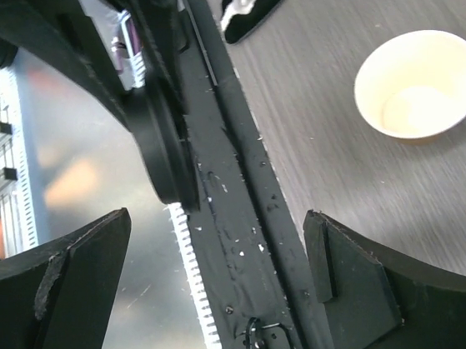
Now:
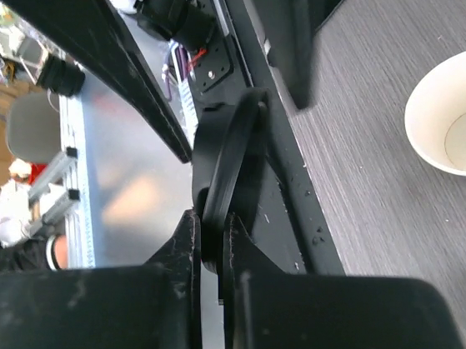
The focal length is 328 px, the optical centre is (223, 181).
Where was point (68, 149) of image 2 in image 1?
[1, 124]
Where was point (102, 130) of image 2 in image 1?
[43, 104]
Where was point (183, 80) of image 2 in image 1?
[136, 54]
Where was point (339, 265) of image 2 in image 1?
[293, 228]
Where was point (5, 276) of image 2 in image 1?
on the gripper
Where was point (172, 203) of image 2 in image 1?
[128, 177]
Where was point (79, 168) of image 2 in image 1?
[15, 146]
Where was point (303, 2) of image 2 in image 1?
moved
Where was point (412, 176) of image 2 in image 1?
[355, 146]
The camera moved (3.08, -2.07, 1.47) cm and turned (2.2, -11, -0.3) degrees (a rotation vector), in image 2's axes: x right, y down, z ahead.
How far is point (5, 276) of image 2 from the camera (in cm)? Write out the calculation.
Same point in image 1: it moves with the camera, so can't triangulate
Estimated depth: about 3.5 cm
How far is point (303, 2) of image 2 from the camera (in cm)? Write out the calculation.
Same point in image 1: it moved, so can't triangulate
Estimated depth: about 10.3 cm
